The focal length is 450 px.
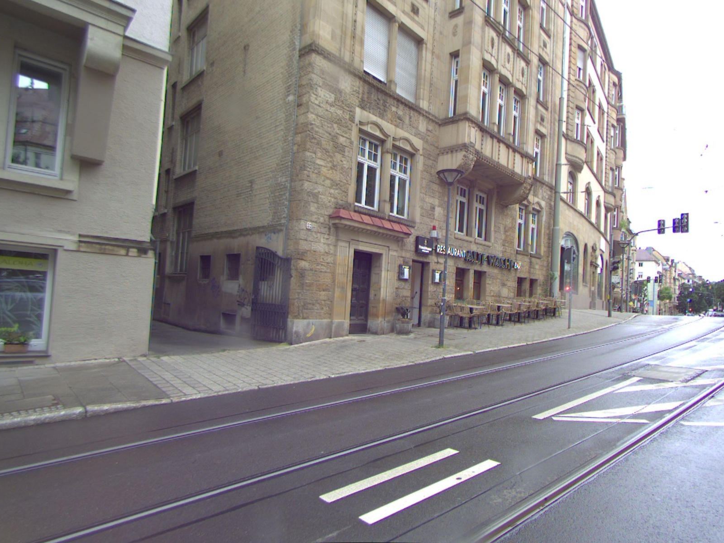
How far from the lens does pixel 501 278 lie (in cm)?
1859

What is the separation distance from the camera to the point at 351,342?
1054 cm

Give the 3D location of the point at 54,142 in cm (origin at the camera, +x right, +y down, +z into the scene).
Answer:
(-534, -215, 784)

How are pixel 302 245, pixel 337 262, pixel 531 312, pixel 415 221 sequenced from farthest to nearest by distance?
1. pixel 531 312
2. pixel 415 221
3. pixel 337 262
4. pixel 302 245

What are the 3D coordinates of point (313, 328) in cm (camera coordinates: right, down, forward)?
(-122, 136, 1115)

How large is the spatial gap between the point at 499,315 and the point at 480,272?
1858mm

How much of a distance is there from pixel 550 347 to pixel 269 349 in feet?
22.2

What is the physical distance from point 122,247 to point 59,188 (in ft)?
4.33

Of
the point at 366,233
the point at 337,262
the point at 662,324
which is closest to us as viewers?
the point at 337,262

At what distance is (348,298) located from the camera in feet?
41.2

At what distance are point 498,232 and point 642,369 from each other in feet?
36.6

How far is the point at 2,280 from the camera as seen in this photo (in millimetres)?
7511

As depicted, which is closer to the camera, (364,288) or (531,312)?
(364,288)

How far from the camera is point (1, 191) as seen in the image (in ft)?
23.5

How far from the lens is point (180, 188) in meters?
16.7

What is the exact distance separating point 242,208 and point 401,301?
5.43 m

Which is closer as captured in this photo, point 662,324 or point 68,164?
point 68,164

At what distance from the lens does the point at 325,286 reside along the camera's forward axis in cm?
1146

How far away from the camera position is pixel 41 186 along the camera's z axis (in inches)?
293

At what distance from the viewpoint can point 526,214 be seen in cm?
2053

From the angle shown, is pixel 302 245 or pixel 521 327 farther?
pixel 521 327

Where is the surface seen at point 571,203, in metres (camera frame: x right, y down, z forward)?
(12.02, -3.73, 25.44)

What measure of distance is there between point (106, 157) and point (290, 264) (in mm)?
4314
